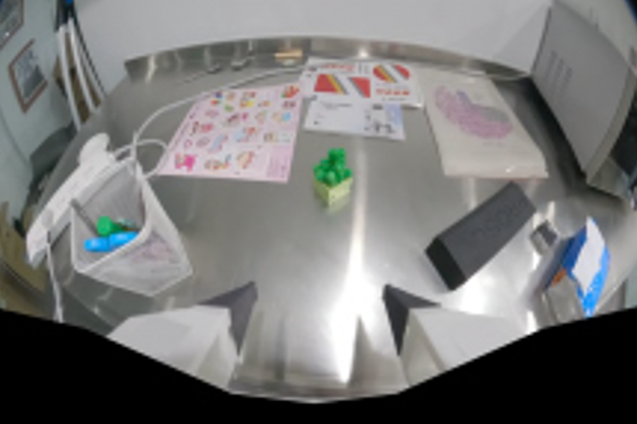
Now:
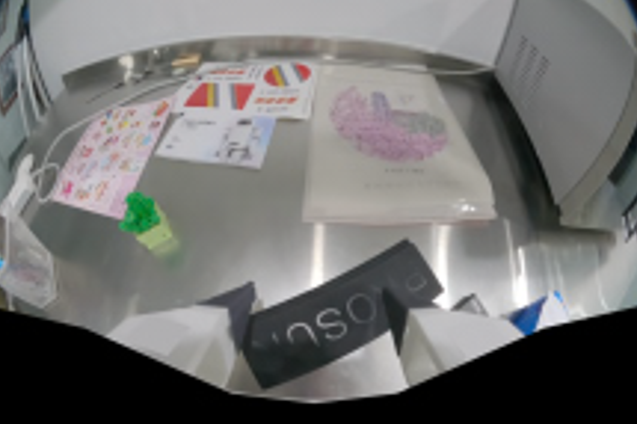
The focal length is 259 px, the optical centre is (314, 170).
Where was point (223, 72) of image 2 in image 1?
[334, 67]
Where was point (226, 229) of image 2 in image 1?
[396, 182]
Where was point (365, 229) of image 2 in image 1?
[483, 180]
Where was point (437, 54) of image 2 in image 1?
[491, 63]
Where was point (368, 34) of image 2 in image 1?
[445, 44]
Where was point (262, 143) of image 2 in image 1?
[398, 123]
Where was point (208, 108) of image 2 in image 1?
[339, 94]
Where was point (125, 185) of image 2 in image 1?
[280, 153]
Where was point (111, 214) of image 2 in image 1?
[269, 179]
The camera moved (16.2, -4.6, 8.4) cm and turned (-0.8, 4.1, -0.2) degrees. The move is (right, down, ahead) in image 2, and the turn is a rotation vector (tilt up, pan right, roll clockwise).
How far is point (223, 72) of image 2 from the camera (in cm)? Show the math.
Same point in image 1: (334, 67)
Lens distortion: too large to triangulate
Estimated depth ≈ 40.7 cm
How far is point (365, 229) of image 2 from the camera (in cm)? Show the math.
Same point in image 1: (483, 180)
Lens distortion: too large to triangulate
Estimated depth ≈ 23.6 cm
